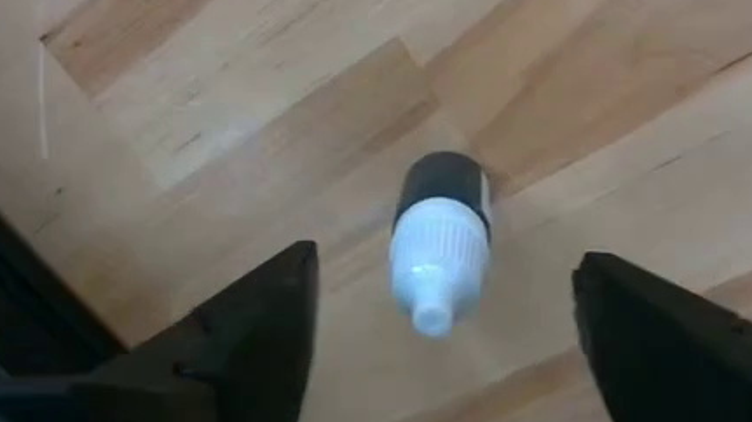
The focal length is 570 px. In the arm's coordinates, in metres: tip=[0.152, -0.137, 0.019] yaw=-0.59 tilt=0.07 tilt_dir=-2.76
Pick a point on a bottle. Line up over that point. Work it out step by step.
Bottle: at (444, 220)
Going straight down, the gripper lands at: (453, 270)
Gap right in the image ≈ -0.002 m
Gap up in the image ≈ 0.014 m
Image right, in the arm's axes = (cos(yaw), sin(yaw)) = (cos(-0.59), sin(-0.59)) = (0.831, -0.556)
Image up, in the arm's axes = (-sin(yaw), cos(yaw)) = (0.556, 0.831)
Move = gap right * image right + gap up * image up = -0.002 * (0.831, -0.556) + 0.014 * (0.556, 0.831) = (0.006, 0.013) m
New position = tip + move = (0.152, -0.137) + (0.006, 0.013) = (0.158, -0.124) m
Distance to move = sqrt(0.006^2 + 0.013^2) = 0.014 m
Lined up before moving (within 0.02 m)? 0.014 < 0.02, so yes
